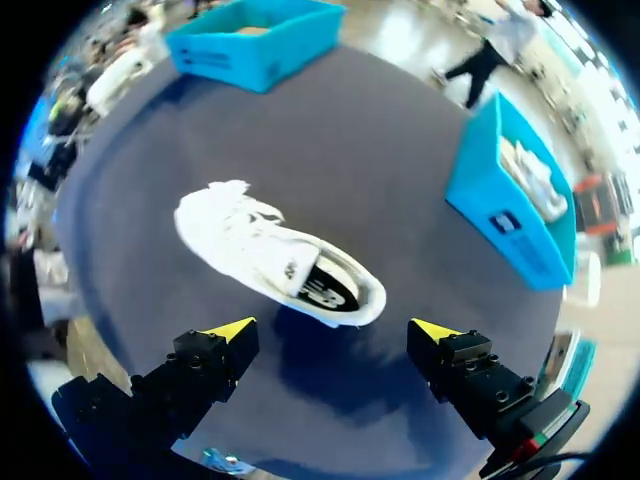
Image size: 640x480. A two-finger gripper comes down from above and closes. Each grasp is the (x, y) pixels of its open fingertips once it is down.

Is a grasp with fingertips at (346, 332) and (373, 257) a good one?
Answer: No

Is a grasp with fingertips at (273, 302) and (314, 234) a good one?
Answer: Yes

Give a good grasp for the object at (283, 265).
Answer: [[238, 287], [279, 221]]

